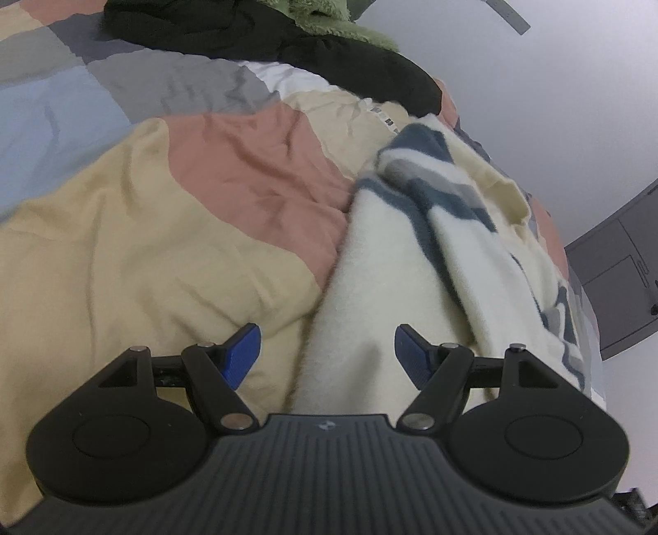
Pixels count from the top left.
**Question:** How far into the scene is the black garment at pixel [329, 61], counting from the camera?
A: 808 millimeters B: 404 millimeters
**Answer:** B

**Question:** depth from camera for the cream sweater at pixel [382, 288]
A: 321 millimeters B: 207 millimeters
**Answer:** B

**Question:** What distance is there between the black garment at pixel [329, 61] and the cream sweater at pixel [382, 288]?
A: 218 millimeters B: 381 millimeters
**Answer:** B

**Question:** how far apart the patchwork duvet at pixel [144, 230] and point [436, 419]
A: 343 millimeters B: 162 millimeters C: 728 millimeters D: 1545 millimeters
**Answer:** B

**Question:** In this picture, how far from the camera is the patchwork duvet at pixel [144, 230]?
A: 386 millimeters B: 238 millimeters C: 147 millimeters
**Answer:** C

**Question:** How far into the scene is point [325, 69], counting from the camera?
A: 100 millimeters B: 201 millimeters C: 407 millimeters D: 823 millimeters
**Answer:** C

